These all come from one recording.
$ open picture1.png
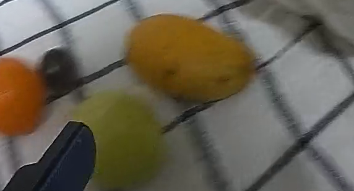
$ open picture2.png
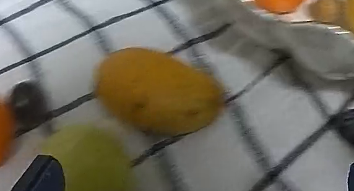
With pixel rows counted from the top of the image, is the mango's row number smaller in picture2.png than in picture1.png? No
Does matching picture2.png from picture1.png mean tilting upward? Yes
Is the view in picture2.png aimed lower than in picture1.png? No
